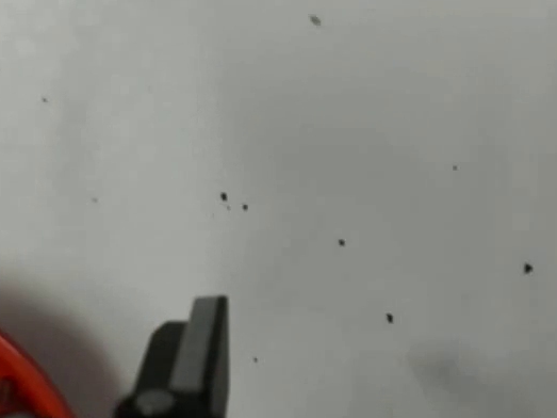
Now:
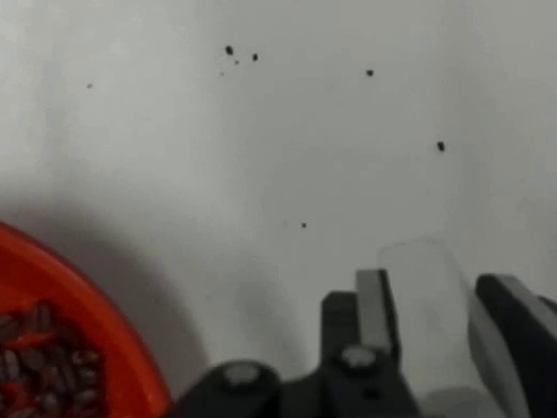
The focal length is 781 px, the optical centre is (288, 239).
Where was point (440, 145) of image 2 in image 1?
[389, 317]
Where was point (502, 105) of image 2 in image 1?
[450, 294]
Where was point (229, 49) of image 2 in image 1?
[224, 195]
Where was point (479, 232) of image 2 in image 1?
[409, 399]
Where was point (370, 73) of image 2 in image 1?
[342, 243]
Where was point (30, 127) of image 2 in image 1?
[33, 222]
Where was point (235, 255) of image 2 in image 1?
hidden
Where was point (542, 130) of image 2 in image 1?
[481, 323]
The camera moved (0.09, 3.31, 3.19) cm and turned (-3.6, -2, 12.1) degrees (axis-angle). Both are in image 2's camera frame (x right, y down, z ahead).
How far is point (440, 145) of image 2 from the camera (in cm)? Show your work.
Match in image 1: (389, 317)
Lens distortion: small
Without the rotation = (389, 317) rotated by (3.6, 2, -12.1) degrees = (425, 243)
Shift in y = 243 - 145 = 98 px
Pixels from centre = 243 - 239 = 4 px
Depth = (focal length * move down - pixels from centre * move ahead) / shift = (781 * 3.31 - 4 * 3.19) / 98 = (2585.11 - 12.76) / 98 = 2572.35 / 98 = 26.2 cm
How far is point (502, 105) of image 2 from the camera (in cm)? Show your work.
Match in image 1: (450, 294)
Lens distortion: small
Without the rotation = (450, 294) rotated by (3.6, 2, -12.1) degrees = (481, 207)
Shift in y = 207 - 105 = 102 px
Pixels from centre = 207 - 239 = -32 px
Depth = (focal length * move down - pixels from centre * move ahead) / shift = (781 * 3.31 - (-32) * 3.19) / 102 = (2585.11 - (-102.08)) / 102 = 2687.19 / 102 = 26.3 cm
